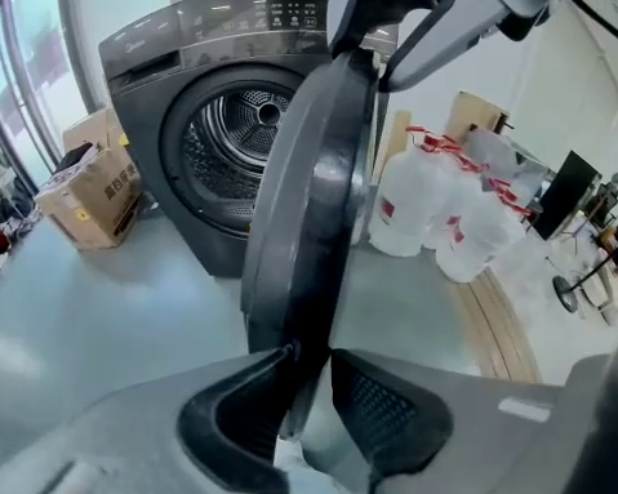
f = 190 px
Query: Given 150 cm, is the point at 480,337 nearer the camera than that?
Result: Yes.
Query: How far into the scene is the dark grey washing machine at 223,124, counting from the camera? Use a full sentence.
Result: From the lens, the dark grey washing machine at 223,124 is about 71.4 cm away.
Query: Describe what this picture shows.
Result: A gripper is at the open round door of a dark front-loading washing machine, with a cardboard box to the left and white plastic jugs to the right.
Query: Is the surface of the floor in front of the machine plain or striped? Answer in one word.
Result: Plain
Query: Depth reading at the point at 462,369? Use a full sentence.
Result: From where the picture was taken, the point at 462,369 is about 58.9 cm away.
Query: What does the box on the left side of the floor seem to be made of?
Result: Brown cardboard
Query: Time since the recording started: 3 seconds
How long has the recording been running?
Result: 3 seconds
